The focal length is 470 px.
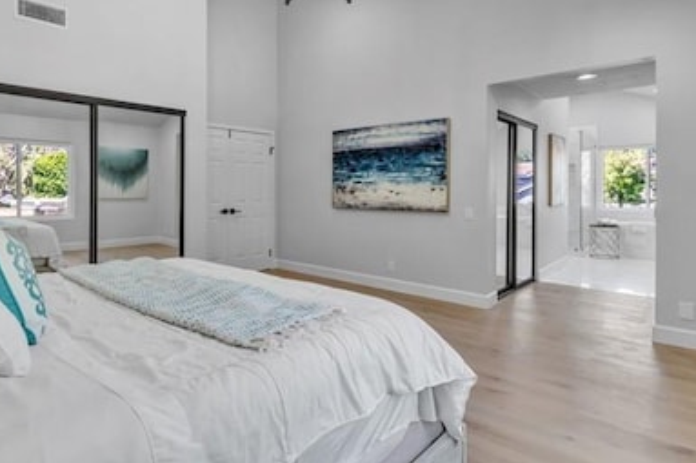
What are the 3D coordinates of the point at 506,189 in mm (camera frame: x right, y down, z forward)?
(1664, -496, 5456)

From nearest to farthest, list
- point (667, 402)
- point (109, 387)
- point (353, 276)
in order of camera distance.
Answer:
point (109, 387) < point (667, 402) < point (353, 276)

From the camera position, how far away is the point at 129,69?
3886 mm

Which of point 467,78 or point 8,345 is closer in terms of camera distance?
point 8,345

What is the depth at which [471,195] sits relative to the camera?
4894 mm

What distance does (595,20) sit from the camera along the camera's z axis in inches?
162

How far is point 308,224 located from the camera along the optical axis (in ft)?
20.1

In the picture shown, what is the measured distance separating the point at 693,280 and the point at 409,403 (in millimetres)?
3236

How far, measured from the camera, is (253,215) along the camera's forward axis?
608 cm

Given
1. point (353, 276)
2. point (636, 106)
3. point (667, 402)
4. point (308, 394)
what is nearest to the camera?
point (308, 394)

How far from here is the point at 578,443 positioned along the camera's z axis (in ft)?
8.36

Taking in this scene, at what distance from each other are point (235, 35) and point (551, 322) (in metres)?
4.63

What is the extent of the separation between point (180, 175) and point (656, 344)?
4237mm

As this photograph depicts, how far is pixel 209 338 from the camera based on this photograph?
1482 millimetres

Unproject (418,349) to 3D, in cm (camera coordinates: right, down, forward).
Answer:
(23, 41, 178)

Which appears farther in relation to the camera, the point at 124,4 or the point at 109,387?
the point at 124,4

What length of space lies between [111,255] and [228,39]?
3.06 metres

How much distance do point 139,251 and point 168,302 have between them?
109 inches

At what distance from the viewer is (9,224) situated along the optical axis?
3.23 meters

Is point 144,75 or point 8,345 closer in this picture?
point 8,345

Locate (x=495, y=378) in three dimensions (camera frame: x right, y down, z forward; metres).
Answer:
(0.88, 0.90, 3.26)

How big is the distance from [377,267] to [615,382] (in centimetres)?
270

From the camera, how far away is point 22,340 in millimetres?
1151
